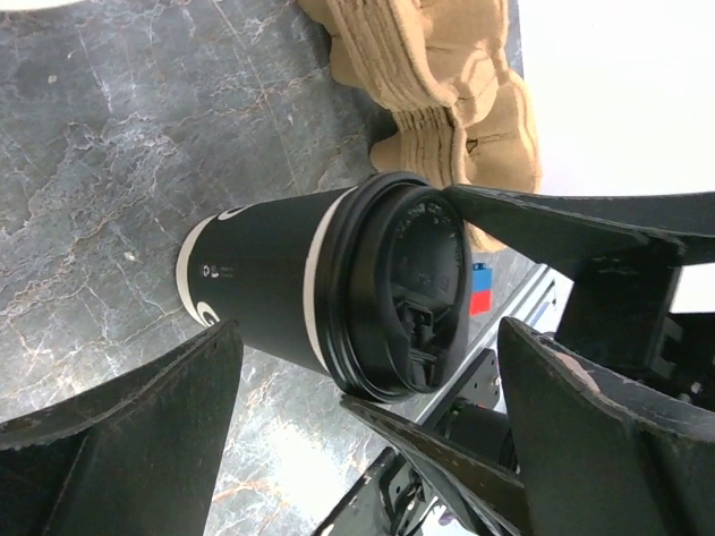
Guess how far the spot at pixel x=638, y=358 is from the lens. Tell me briefly.
=> The depth of the spot at pixel x=638, y=358 is 17.2 centimetres.
How much distance separates the camera from the spot at pixel x=612, y=440? Tell me briefly.
=> Along the camera's viewing axis, the spot at pixel x=612, y=440 is 7.6 centimetres out.
Depth estimate for the takeout coffee cup near x=260, y=281, please. Tell me briefly.
=> From the lens, the takeout coffee cup near x=260, y=281 is about 18.3 centimetres away.
